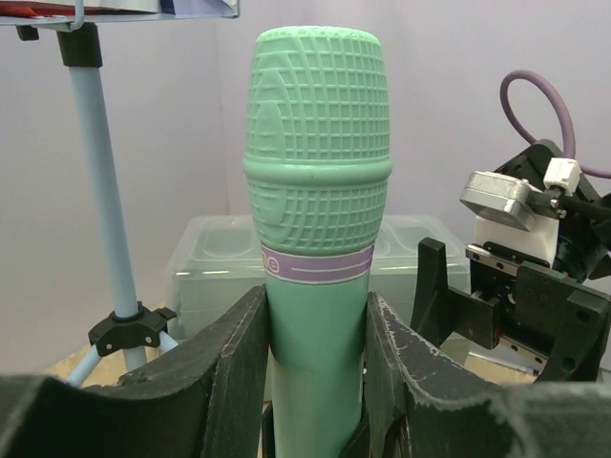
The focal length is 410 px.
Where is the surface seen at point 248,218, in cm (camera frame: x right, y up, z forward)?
(-8.4, 1.5, 63.4)

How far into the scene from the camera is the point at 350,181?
114 millimetres

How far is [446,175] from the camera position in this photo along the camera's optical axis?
660 millimetres

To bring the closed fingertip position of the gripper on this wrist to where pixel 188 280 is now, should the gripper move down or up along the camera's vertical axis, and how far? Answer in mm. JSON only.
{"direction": "down", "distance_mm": 35}

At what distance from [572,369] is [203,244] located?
437 mm

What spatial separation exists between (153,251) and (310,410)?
27.43 inches

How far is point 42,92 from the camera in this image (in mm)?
563

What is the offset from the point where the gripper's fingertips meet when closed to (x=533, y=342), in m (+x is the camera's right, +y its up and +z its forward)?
(0.168, -0.061, 0.150)

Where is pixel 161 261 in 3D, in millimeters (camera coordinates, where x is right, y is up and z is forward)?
(-269, -62, 802)

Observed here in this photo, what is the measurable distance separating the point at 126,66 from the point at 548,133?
2.099 feet

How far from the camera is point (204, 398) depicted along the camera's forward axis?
0.07 meters

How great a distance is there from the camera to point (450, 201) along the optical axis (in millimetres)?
669

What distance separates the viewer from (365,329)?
0.432 feet

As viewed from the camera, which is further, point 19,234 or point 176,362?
point 19,234

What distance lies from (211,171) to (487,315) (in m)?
0.67

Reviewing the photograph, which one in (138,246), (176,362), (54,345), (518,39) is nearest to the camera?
(176,362)

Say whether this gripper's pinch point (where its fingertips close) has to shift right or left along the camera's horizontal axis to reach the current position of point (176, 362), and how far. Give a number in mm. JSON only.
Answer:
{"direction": "left", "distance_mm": 31}

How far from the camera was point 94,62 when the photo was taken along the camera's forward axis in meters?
0.30

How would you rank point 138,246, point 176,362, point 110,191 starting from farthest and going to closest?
point 138,246
point 110,191
point 176,362

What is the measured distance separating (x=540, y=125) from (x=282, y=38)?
0.58m

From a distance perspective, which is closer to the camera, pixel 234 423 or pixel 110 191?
pixel 234 423

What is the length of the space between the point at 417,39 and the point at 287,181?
1.983ft

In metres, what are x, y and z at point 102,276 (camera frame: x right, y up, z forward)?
(-0.329, -0.077, 0.699)

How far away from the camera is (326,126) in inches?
4.34

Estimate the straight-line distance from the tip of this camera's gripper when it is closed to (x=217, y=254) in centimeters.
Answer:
39.6

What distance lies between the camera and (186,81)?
0.76 meters

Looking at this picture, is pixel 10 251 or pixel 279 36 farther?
pixel 10 251
